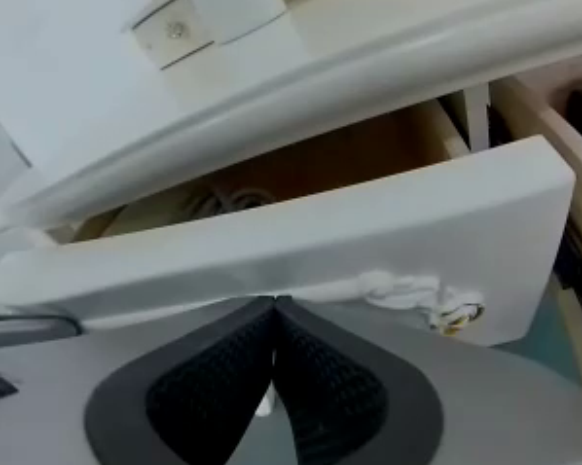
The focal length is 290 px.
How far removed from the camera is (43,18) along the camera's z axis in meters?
0.41

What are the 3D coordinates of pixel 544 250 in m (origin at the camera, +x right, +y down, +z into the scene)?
(0.099, 0.013, 0.099)

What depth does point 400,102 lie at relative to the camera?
0.340 feet

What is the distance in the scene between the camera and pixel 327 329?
0.09 metres

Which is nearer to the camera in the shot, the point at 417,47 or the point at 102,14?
the point at 417,47

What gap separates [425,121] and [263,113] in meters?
0.09

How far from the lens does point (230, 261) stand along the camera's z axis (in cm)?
11.9

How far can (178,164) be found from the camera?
0.13 meters

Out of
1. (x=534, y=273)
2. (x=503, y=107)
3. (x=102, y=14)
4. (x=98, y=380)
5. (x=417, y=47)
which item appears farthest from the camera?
(x=102, y=14)

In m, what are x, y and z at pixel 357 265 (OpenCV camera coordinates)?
(0.024, 0.013, 0.111)

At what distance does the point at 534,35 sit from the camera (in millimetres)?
72

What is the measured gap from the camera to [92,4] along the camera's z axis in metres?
0.39

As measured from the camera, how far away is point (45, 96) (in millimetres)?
577

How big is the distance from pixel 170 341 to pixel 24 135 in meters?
1.07

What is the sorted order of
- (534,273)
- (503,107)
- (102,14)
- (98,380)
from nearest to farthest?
(98,380)
(534,273)
(503,107)
(102,14)

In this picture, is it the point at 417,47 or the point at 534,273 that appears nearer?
the point at 417,47

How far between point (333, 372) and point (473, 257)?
0.07 metres

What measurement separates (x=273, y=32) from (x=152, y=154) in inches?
5.85

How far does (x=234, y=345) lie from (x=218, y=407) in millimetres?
21

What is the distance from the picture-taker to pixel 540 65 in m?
0.08

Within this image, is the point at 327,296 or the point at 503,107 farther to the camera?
the point at 503,107

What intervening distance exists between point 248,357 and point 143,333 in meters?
0.03

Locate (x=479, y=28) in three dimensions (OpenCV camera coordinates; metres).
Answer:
(0.069, -0.067, 0.076)
